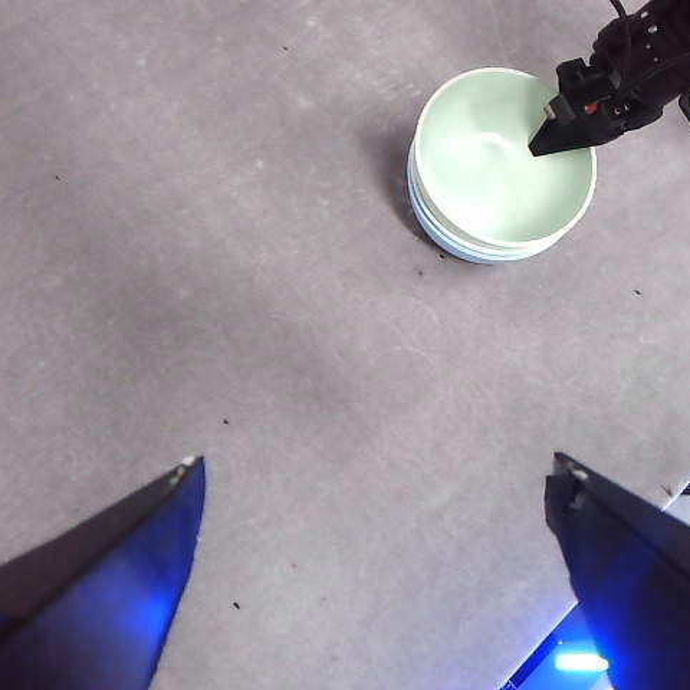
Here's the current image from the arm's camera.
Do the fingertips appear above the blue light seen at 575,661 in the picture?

Yes.

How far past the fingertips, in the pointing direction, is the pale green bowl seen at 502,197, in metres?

Still 0.428m.

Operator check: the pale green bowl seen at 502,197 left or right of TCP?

Hmm, right.

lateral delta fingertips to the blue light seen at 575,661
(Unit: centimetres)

Roughly 1.8cm to the right for the blue light seen at 575,661.

